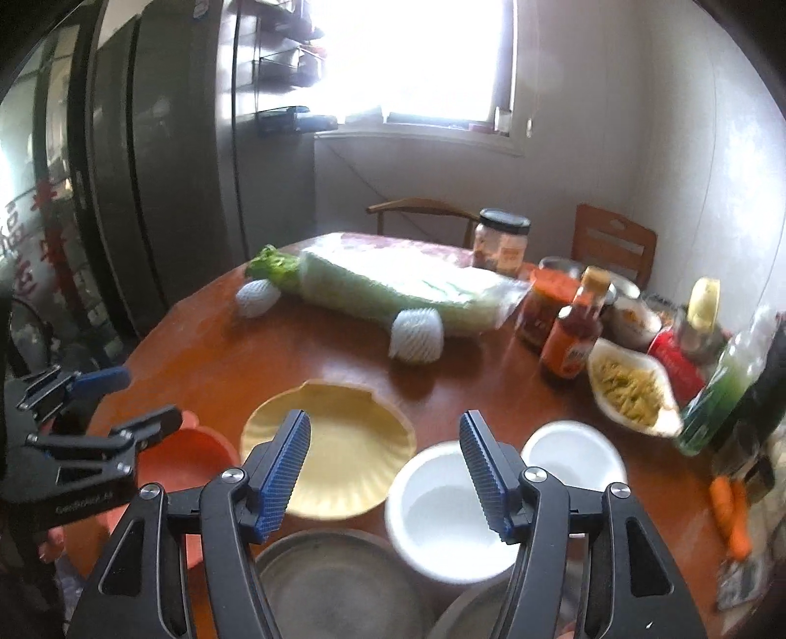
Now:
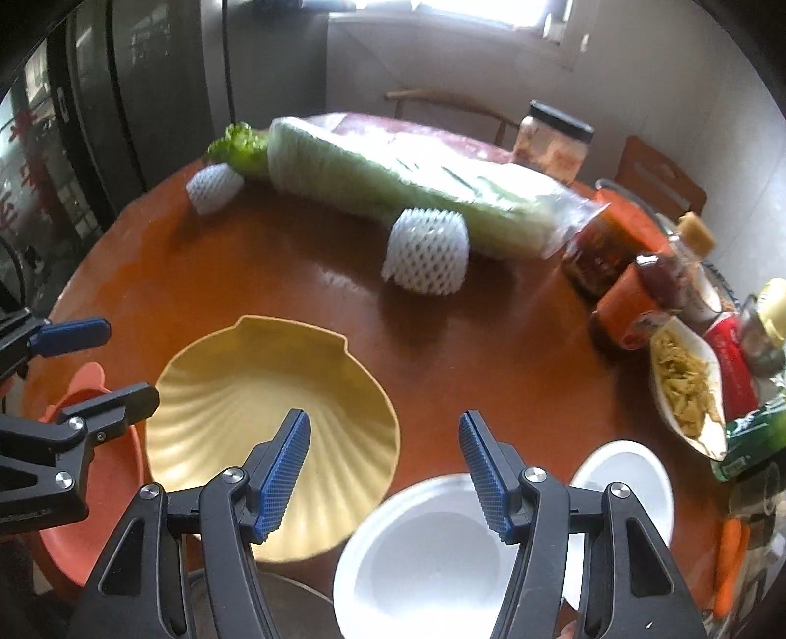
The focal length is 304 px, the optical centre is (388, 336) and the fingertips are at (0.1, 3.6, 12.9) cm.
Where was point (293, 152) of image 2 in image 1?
[320, 275]
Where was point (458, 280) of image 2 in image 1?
[438, 351]
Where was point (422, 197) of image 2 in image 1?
[410, 303]
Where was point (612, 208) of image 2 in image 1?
[539, 283]
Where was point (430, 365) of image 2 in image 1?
[428, 408]
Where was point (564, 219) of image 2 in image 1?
[504, 300]
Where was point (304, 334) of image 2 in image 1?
[345, 390]
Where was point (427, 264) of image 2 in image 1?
[418, 343]
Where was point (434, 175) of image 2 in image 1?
[416, 287]
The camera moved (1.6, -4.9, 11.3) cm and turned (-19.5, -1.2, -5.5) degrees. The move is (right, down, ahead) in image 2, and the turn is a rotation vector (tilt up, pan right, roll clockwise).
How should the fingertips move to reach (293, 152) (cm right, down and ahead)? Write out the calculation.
Same point in image 1: (320, 275)
Lens distortion: too large to triangulate
Estimated depth ≈ 23.4 cm
Right of the camera ≈ -8.8 cm
Down from the camera ≈ -17.0 cm
From the fingertips = (right, down, depth) - fingertips = (-8.8, -17.0, 23.4) - (0.1, 3.6, 12.9) = (-8.9, -20.6, 10.5) cm
If I closed now, would that point be between the fingertips? no
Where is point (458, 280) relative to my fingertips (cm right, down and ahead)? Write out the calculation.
Same point in image 1: (438, 351)
Lens distortion: too large to triangulate
Estimated depth ≈ 20.8 cm
Right of the camera ≈ 5.0 cm
Down from the camera ≈ -3.9 cm
From the fingertips = (right, down, depth) - fingertips = (5.0, -3.9, 20.8) - (0.1, 3.6, 12.9) = (4.9, -7.5, 7.9) cm
If I closed now, would that point be between the fingertips? no
